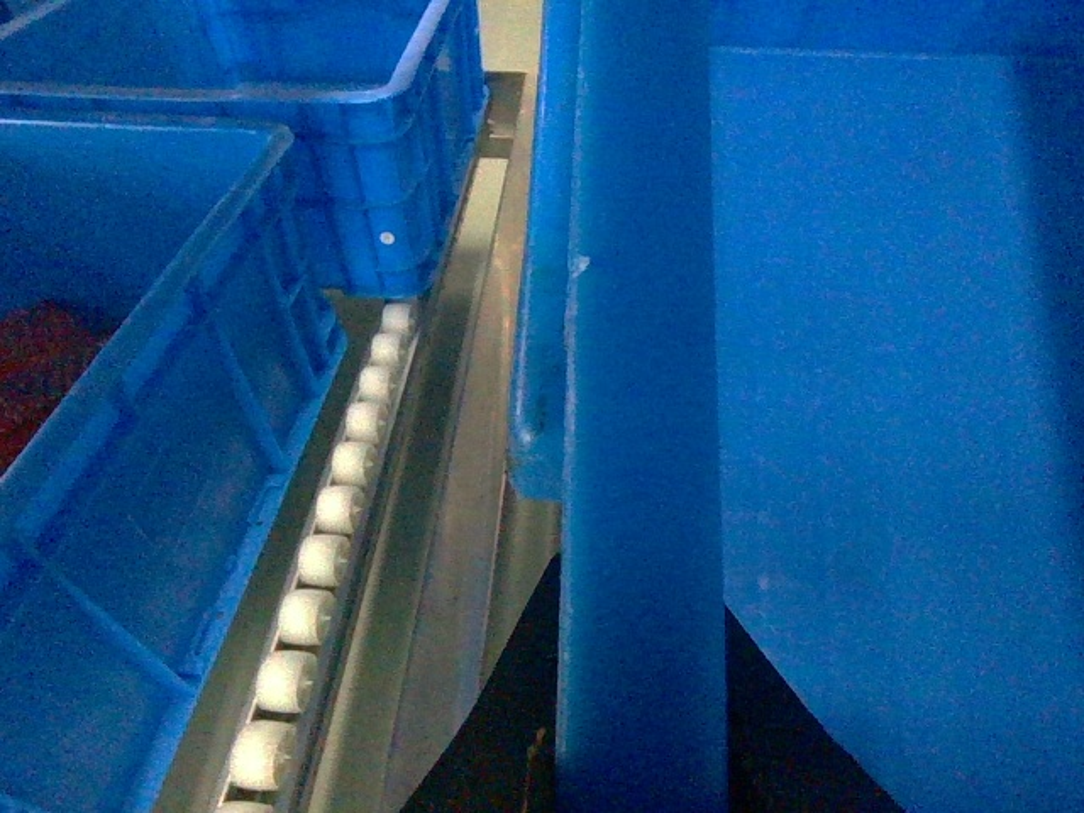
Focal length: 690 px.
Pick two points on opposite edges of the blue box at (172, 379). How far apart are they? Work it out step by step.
Physical span ~ 35.0 cm
Opposite edges: (172, 124), (172, 756)
Span in pixels = 756 - 124 = 632 px
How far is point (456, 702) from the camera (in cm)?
35.5
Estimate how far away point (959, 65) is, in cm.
27.8
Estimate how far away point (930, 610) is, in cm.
21.8
